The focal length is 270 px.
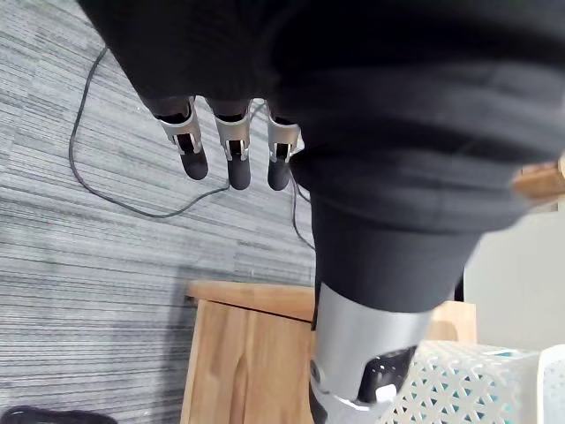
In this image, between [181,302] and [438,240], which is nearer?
[438,240]

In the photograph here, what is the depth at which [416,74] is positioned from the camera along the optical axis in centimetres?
4.9

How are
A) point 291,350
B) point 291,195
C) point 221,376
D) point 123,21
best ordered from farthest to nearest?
point 291,195 → point 221,376 → point 291,350 → point 123,21

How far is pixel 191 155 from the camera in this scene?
0.527ft

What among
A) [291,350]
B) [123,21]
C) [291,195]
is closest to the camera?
[123,21]

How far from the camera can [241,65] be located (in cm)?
6.6

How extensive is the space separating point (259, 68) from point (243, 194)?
0.59 m

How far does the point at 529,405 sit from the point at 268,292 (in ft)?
0.93

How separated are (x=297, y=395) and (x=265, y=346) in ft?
0.27

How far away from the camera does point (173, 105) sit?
0.332 ft

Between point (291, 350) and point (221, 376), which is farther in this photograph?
point (221, 376)

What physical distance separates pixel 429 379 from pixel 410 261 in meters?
0.21

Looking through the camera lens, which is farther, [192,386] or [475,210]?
[192,386]

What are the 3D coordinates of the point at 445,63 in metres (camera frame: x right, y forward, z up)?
(0.028, 0.048, 0.028)

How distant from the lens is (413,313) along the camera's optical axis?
0.222 feet

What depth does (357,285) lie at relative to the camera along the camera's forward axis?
0.07 m

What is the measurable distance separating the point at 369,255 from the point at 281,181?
132 millimetres

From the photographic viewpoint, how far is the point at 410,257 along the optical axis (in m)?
0.06

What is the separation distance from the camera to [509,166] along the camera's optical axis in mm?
58

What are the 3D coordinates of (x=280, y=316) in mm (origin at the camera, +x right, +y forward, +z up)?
(-13, 354, -127)

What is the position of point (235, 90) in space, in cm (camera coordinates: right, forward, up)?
(-1.6, 7.7, 3.7)

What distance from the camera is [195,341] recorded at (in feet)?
1.65

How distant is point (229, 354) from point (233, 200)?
1.079ft
